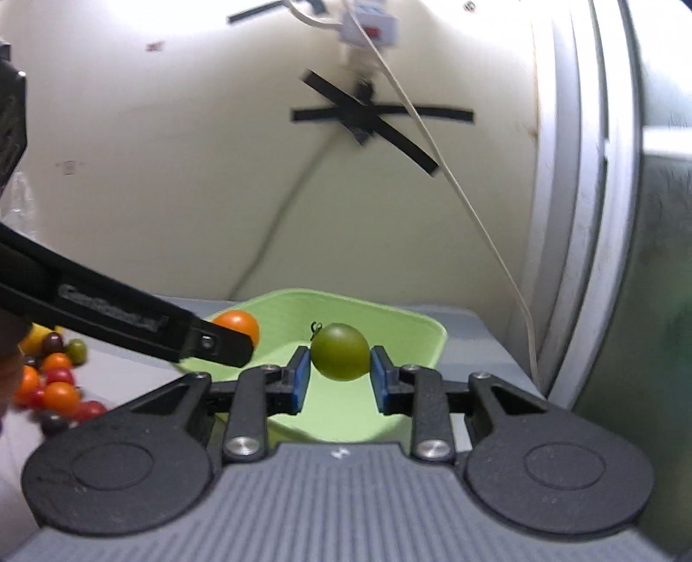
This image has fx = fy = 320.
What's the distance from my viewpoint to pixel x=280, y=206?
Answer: Around 41.7 centimetres.
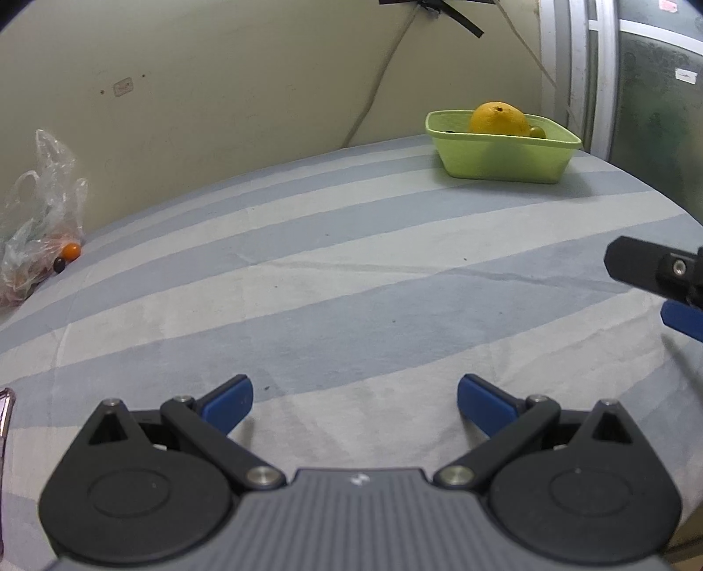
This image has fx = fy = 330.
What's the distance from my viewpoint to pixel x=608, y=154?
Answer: Around 41.2 centimetres.
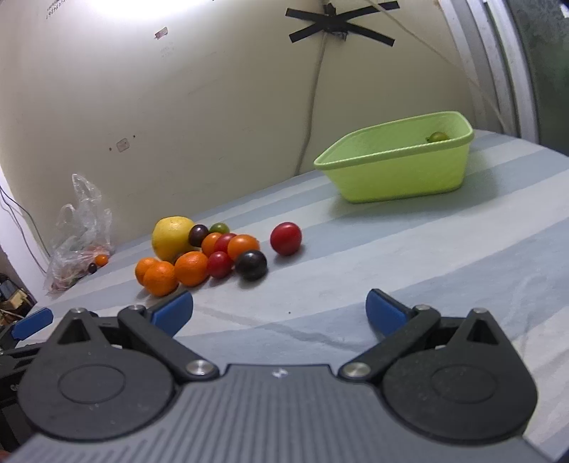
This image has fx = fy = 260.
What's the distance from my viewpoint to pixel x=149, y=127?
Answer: Around 48.1 centimetres.
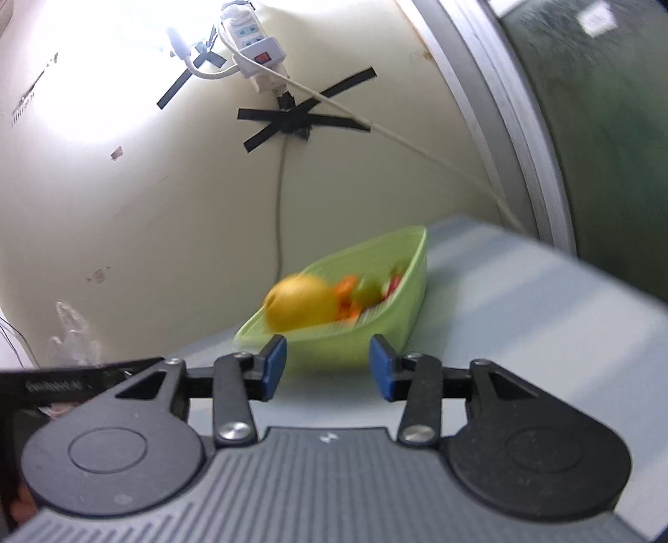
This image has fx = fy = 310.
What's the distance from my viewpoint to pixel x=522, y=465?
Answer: Around 4.0 centimetres.
